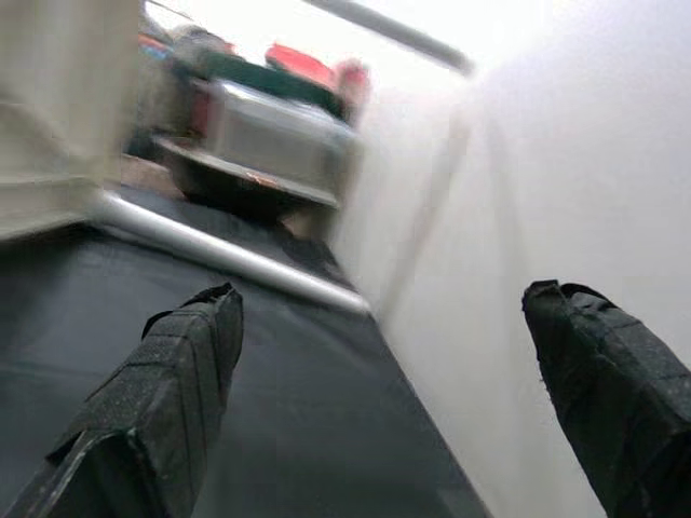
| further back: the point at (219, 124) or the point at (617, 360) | point at (219, 124) |
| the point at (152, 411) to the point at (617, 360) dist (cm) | 7.5 |
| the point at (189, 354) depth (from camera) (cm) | 7.5 |
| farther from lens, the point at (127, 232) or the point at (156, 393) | point at (127, 232) |
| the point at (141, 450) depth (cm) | 6.1 |
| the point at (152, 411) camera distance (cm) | 6.3 |
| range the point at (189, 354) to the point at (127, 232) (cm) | 60.4 |
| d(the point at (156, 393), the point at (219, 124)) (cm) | 86.4 |
